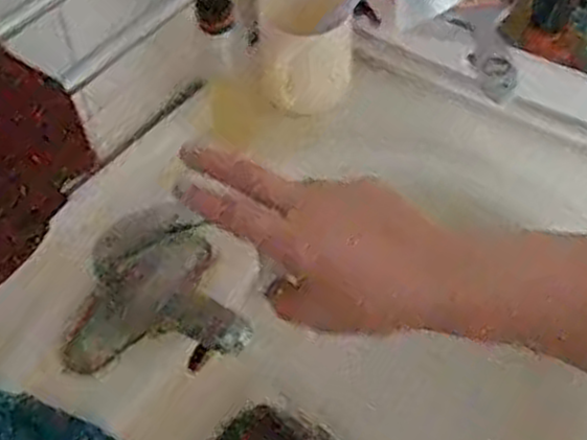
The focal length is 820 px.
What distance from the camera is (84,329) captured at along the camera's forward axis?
22.28 inches

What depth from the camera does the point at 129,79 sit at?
630 mm

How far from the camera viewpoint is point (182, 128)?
0.66 m

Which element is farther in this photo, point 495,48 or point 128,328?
point 495,48

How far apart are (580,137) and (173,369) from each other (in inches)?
14.65

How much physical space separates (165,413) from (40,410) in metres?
0.11

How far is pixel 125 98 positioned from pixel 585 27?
1.194 ft

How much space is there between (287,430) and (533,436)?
0.575 feet

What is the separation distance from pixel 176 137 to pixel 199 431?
22.1cm

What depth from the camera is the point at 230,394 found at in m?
0.63

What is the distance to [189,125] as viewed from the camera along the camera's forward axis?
65.8 centimetres

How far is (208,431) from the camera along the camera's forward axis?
62.6cm

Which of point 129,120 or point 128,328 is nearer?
point 128,328

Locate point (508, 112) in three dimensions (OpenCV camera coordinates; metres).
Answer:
(0.183, -0.092, 0.683)

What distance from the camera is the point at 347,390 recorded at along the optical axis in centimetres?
62.0

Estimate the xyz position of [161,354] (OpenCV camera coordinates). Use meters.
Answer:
(-0.095, 0.097, 0.633)

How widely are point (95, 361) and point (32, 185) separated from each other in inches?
7.55

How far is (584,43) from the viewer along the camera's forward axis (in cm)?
62.9

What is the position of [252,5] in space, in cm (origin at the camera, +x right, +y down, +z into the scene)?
(-3.6, -19.0, 71.6)

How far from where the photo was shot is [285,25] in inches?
28.69
